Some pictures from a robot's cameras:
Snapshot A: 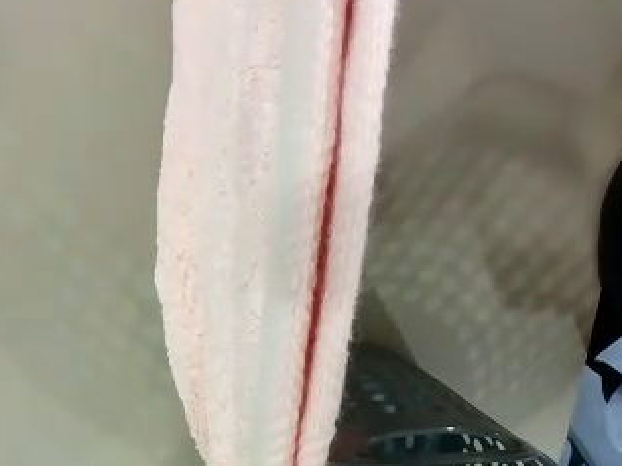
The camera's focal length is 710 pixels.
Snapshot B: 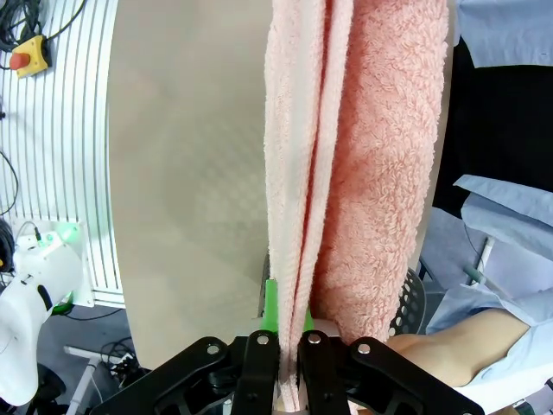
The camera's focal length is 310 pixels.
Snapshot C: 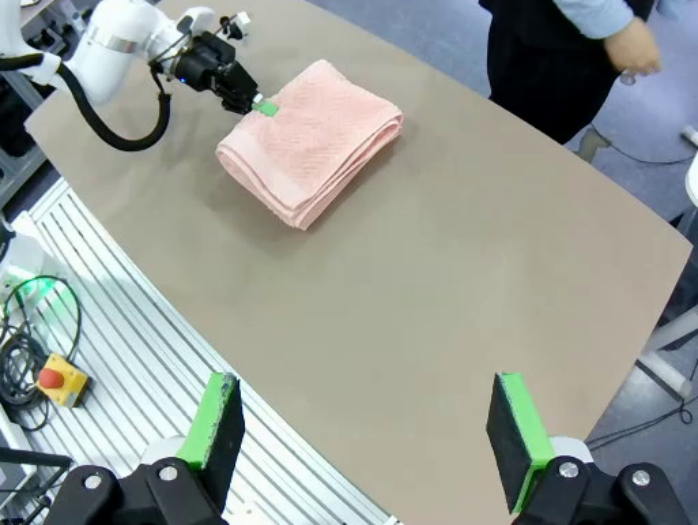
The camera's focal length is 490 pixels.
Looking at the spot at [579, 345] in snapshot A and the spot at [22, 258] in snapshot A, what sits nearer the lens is the spot at [22, 258] in snapshot A.
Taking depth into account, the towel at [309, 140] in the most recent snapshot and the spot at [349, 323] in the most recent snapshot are 27.9 cm apart.
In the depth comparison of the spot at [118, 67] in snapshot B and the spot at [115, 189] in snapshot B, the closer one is the spot at [118, 67] in snapshot B.
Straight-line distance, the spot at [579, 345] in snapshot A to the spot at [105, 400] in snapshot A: 40.2 cm.
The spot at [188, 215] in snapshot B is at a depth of 52.1 cm.
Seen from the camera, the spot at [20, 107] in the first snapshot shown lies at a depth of 46.6 cm.
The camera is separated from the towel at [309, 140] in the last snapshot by 72.2 cm.
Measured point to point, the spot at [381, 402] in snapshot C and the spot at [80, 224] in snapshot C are 76.8 cm apart.
